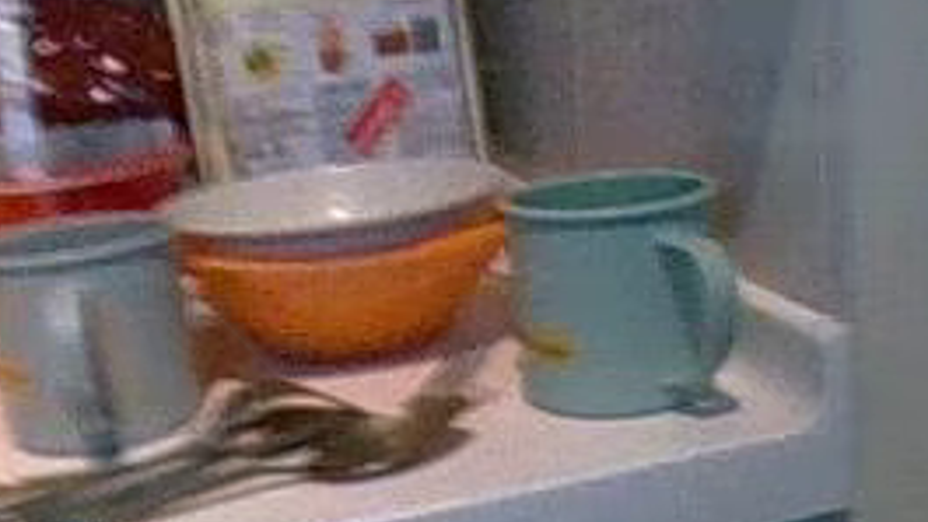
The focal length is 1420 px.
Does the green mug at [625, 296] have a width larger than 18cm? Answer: no
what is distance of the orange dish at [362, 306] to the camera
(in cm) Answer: 59.5cm
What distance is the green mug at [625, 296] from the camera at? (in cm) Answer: 52.5cm
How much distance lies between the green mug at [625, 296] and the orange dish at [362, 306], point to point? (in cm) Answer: 12.8cm
